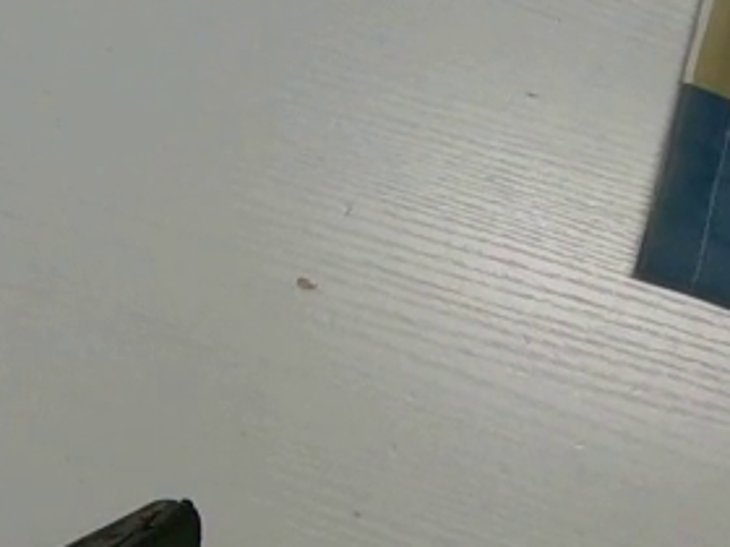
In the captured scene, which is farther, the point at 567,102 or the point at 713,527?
the point at 567,102

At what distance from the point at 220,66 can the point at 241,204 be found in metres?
0.049

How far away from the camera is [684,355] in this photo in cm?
33.9

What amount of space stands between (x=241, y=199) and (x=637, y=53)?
0.146 metres

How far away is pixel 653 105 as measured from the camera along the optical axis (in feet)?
1.167

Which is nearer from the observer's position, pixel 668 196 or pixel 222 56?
pixel 668 196

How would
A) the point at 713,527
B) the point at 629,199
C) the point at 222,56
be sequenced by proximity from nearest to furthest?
the point at 713,527 < the point at 629,199 < the point at 222,56

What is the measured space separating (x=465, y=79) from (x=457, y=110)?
1.1 cm

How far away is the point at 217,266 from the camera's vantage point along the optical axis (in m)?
0.360

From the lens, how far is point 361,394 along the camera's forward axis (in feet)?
1.141

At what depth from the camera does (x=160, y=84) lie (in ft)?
1.226

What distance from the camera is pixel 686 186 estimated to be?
34.6 centimetres

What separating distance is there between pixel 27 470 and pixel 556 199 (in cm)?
20.0

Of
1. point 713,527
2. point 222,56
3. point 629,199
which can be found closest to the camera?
point 713,527

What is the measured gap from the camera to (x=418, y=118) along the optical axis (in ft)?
1.191

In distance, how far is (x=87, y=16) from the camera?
14.99 inches

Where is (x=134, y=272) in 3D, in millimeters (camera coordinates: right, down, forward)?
(-77, 1, 363)

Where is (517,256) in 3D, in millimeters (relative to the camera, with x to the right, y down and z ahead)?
(52, -6, 351)

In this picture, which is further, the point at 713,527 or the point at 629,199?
the point at 629,199

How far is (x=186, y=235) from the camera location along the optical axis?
0.363 m

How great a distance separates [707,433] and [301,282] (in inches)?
5.81

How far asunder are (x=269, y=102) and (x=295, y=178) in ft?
0.091

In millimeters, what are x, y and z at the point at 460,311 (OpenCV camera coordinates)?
(33, 13, 350)
